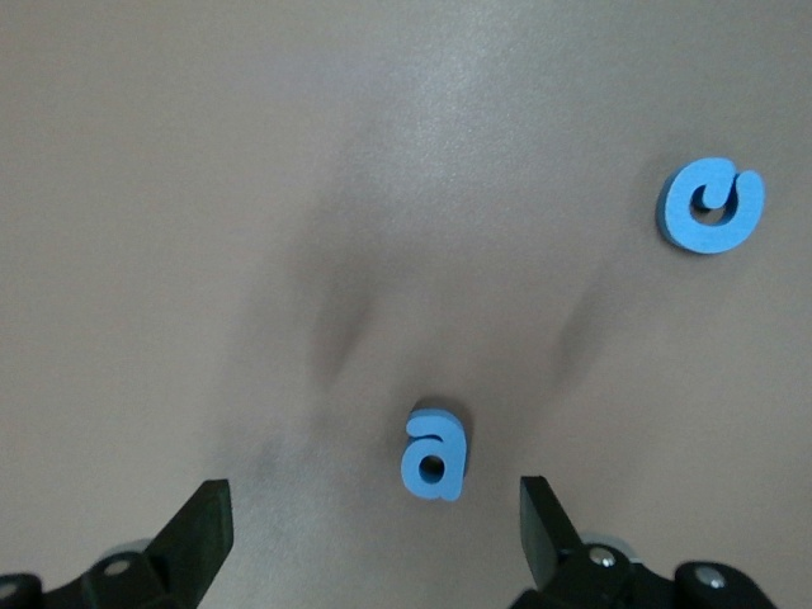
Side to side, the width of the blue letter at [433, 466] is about 2.2 cm.
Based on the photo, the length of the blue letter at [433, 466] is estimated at 3.5 cm.
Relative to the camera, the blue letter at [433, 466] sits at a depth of 19.3 cm.
